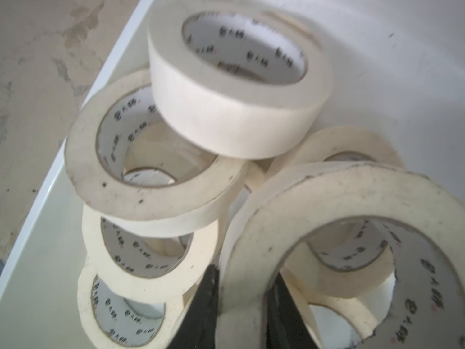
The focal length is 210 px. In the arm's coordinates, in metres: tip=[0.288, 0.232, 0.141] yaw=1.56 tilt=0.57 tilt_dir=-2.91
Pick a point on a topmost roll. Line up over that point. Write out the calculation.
Topmost roll: at (232, 90)
Spot straight below the gripper: (243, 280)
Offset right in the picture ≈ -0.006 m
Offset up in the picture ≈ 0.083 m
Picture right, in the arm's axes = (cos(yaw), sin(yaw)) = (cos(1.56), sin(1.56)) = (0.011, 1.000)
Picture up, in the arm's axes = (-sin(yaw), cos(yaw)) = (-1.000, 0.011)
Move = offset right × picture right + offset up × picture up = -0.006 × (0.011, 1.000) + 0.083 × (-1.000, 0.011) = (-0.083, -0.005) m
Target = tip + move = (0.288, 0.232) + (-0.083, -0.005) = (0.205, 0.227) m
Length of the move = √((-0.083)² + (-0.005)²) = 0.083 m
Lined up already (within 0.02 m)? 0.083 ≥ 0.02, so no
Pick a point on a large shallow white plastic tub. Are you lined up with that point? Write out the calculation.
Large shallow white plastic tub: at (433, 43)
Spot straight below the gripper: (243, 280)
Offset right in the picture ≈ 0.158 m
Offset up in the picture ≈ 0.160 m
Picture right, in the arm's axes = (cos(yaw), sin(yaw)) = (cos(1.56), sin(1.56)) = (0.011, 1.000)
Picture up, in the arm's axes = (-sin(yaw), cos(yaw)) = (-1.000, 0.011)
Move = offset right × picture right + offset up × picture up = 0.158 × (0.011, 1.000) + 0.160 × (-1.000, 0.011) = (-0.158, 0.160) m
Target = tip + move = (0.288, 0.232) + (-0.158, 0.160) = (0.130, 0.392) m
Length of the move = √((-0.158)² + 0.160²) = 0.225 m
Lined up (within 0.02 m)? 0.225 ≥ 0.02, so no
